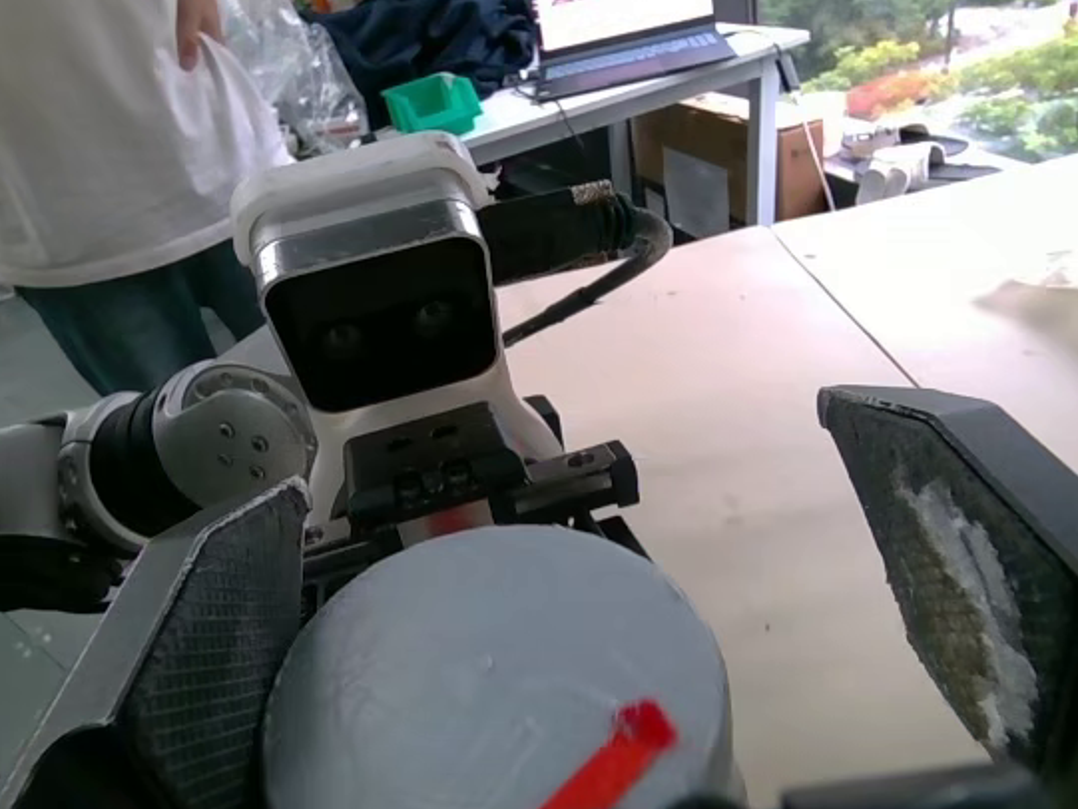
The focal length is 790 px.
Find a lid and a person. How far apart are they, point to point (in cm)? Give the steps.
Lid: at (495, 698), depth ≈ 7.6 cm
Person: at (86, 130), depth ≈ 89.0 cm
Offset in the image plane ≈ 59.1 cm
Depth offset = 89.0 − 7.6 = 81.4 cm
Straight-line distance = √(offset in the image plane² + depth offset²) = √(59.1² + 81.4²) = 100.6 cm
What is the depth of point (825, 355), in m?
0.48
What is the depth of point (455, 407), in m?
0.17
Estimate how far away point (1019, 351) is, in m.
0.43
